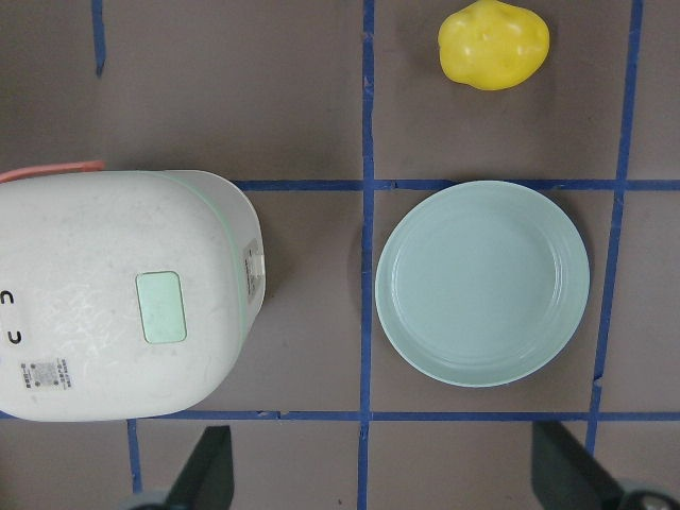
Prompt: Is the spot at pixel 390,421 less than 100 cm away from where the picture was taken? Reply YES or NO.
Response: YES

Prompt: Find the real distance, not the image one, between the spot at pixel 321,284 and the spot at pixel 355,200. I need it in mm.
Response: about 91 mm

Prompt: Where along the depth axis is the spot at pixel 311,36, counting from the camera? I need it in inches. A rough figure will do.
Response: about 18 in

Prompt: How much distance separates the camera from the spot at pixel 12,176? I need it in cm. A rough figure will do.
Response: about 33 cm

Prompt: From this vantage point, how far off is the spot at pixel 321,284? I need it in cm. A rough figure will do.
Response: about 49 cm

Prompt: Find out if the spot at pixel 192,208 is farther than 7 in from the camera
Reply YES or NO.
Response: YES

